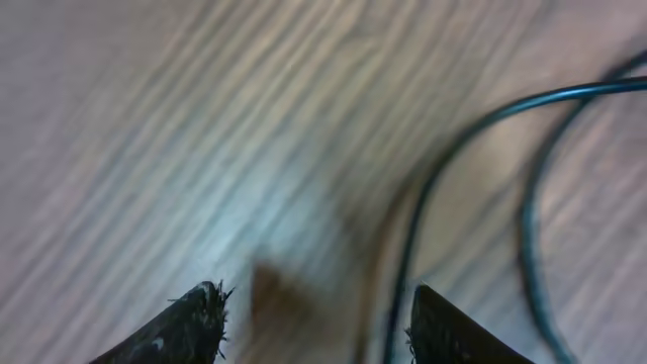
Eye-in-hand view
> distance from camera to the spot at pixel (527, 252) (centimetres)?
12 cm
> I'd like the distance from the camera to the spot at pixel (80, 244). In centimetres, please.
13 cm
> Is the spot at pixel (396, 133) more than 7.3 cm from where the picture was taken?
yep
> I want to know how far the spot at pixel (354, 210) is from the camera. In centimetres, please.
13 cm
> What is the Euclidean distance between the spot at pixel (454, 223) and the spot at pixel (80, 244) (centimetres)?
15 cm
